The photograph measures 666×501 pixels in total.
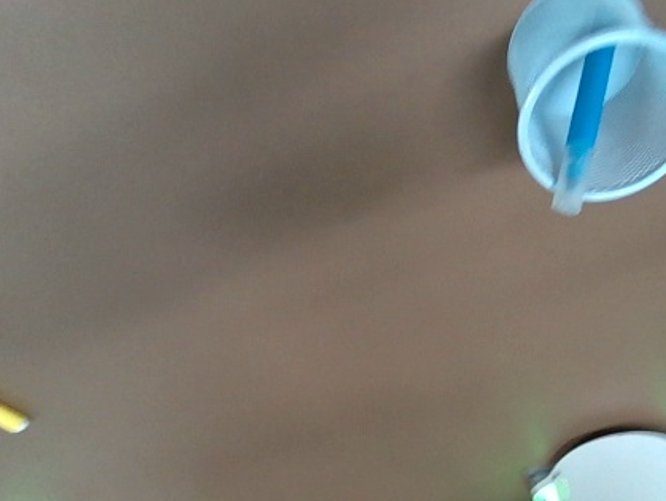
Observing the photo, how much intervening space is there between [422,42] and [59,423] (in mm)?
525

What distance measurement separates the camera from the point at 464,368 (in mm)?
544

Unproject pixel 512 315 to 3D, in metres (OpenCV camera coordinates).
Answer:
(0.151, 0.054, 0.501)

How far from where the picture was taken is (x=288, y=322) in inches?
20.79

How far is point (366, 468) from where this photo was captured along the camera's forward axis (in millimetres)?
657

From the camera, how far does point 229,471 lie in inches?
26.79

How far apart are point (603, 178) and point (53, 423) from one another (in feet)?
1.91

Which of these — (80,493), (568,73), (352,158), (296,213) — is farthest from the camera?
(80,493)

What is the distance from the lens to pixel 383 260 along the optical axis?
0.48 meters

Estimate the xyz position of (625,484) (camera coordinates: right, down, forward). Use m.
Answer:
(0.280, 0.224, 0.545)

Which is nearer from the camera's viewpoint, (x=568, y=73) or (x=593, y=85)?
(x=593, y=85)

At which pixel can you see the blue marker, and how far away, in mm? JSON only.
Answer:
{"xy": [587, 110], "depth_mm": 317}

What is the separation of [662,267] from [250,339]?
1.139 ft

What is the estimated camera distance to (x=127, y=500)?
735 mm

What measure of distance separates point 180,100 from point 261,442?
37.3 centimetres

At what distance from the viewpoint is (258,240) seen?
479 millimetres

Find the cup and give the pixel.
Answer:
(614, 88)

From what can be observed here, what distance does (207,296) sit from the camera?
1.704 ft

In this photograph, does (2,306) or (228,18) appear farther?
(2,306)
